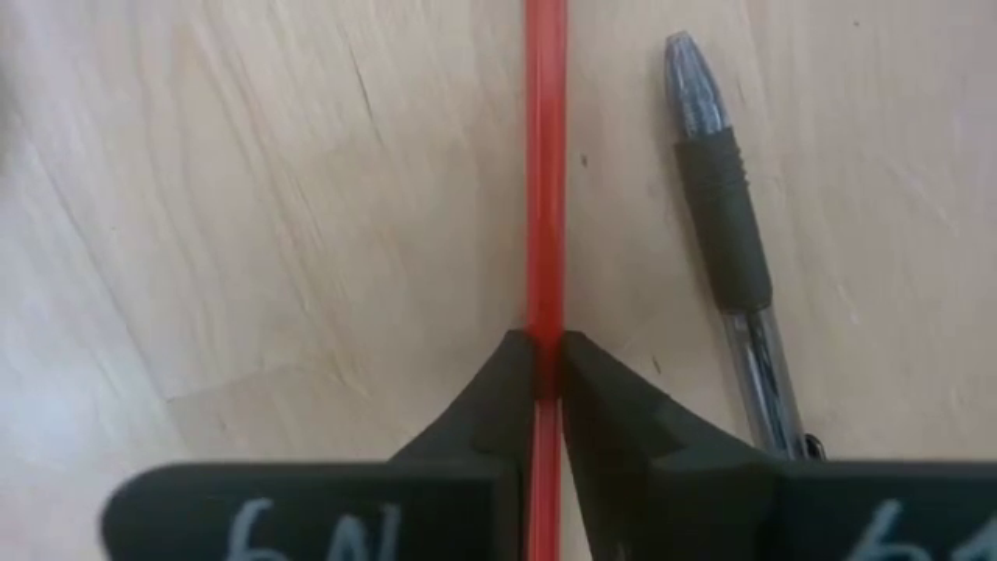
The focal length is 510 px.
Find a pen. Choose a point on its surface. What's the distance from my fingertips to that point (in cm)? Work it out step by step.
Where the fingertips would meet: at (547, 364), depth ≈ 10.9 cm
Pen: at (708, 153), depth ≈ 8.8 cm
Ahead = object depth - fingertip depth = 8.8 - 10.9 = -2.1 cm
Right of the fingertips ≈ 2.6 cm
Down from the fingertips ≈ -4.0 cm
Total distance = sqrt(ahead^2 + right^2 + down^2) = sqrt((-2.1)^2 + 2.6^2 + (-4.0)^2) = 5.2 cm
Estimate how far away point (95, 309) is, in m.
0.100
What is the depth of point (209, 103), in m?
0.090
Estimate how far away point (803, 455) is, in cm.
10.5
